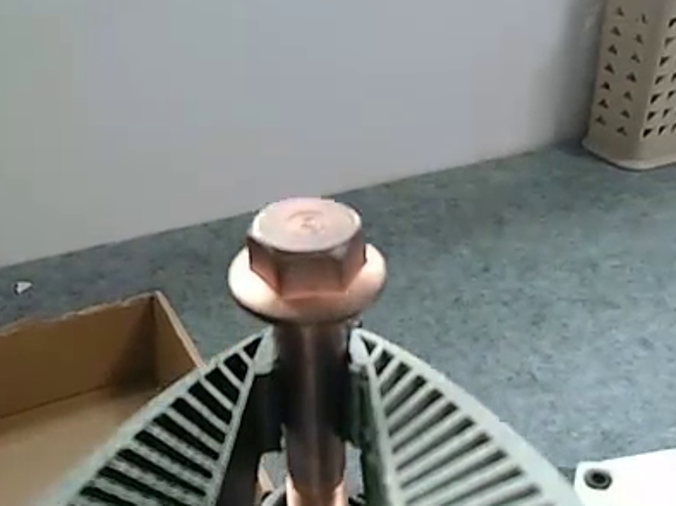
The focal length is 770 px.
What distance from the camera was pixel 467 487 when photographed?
0.092 m

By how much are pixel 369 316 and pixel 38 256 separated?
226 mm

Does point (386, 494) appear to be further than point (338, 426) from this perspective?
No

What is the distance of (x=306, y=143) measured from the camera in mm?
577

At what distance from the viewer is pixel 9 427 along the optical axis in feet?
1.261

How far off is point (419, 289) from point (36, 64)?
273 millimetres

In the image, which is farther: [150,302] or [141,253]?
[141,253]

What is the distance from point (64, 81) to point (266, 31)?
0.136 m

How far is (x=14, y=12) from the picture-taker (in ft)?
1.444

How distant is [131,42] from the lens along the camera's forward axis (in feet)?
1.572

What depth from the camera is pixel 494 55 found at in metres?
0.626

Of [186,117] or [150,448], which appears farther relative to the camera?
[186,117]

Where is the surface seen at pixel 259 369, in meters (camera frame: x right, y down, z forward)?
(-0.012, 0.018, 0.119)

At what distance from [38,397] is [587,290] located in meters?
0.337

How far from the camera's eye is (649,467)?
0.158 metres

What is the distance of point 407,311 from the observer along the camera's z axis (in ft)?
1.581

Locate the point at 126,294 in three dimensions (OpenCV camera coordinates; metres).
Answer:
(-0.133, 0.026, 0.486)

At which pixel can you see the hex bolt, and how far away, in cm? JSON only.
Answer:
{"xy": [306, 266], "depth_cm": 10.3}
